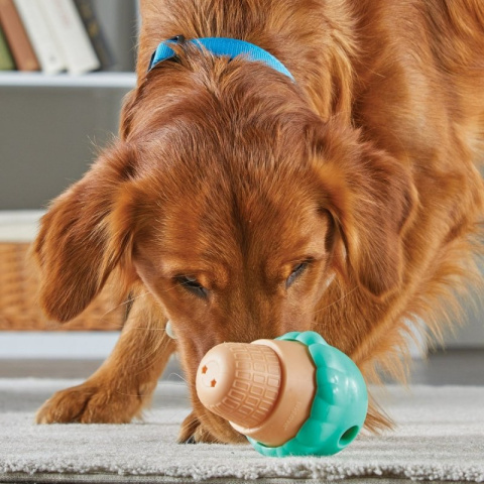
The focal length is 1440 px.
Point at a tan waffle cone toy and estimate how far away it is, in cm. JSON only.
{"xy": [286, 393], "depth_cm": 104.3}
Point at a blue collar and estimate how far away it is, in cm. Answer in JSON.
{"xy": [221, 50], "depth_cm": 128.0}
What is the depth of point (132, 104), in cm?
132.4
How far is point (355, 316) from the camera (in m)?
1.37
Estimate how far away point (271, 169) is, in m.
1.16
